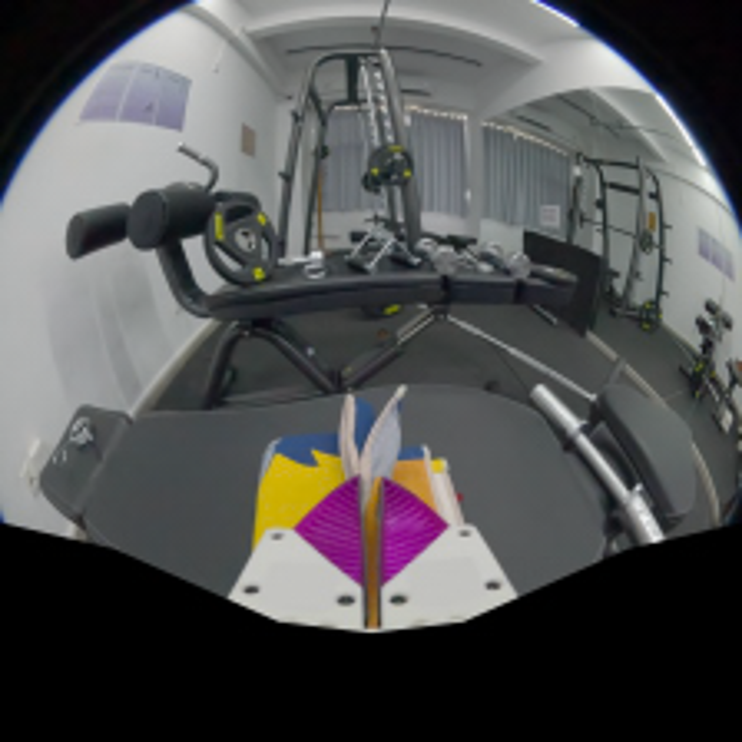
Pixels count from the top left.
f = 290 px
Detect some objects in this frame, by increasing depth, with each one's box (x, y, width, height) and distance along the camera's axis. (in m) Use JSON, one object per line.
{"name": "black weight plate", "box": [205, 199, 73, 86], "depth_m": 0.668}
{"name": "gray curtain", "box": [411, 113, 56, 102], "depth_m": 3.526}
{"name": "gray curtain", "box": [484, 126, 86, 112], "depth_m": 3.669}
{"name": "gray curtain", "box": [321, 109, 53, 103], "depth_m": 3.855}

